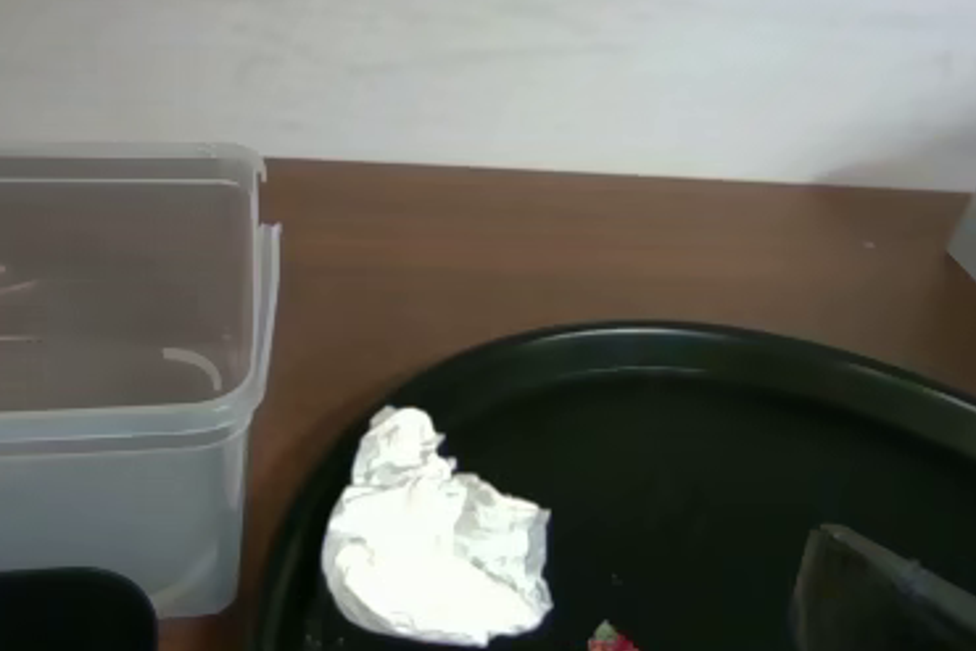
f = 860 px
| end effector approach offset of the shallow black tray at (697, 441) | 0.237 m |
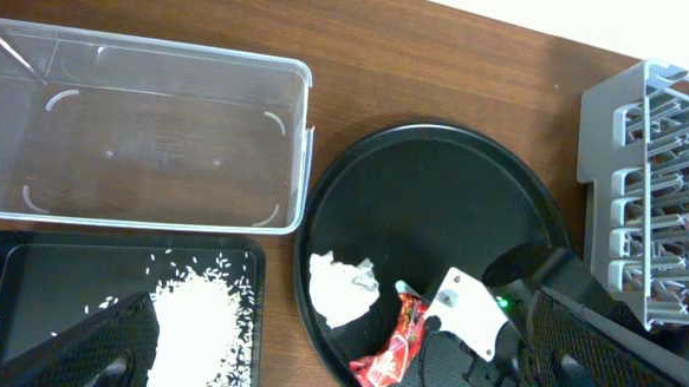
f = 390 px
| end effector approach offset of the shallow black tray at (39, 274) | 0.232 m |
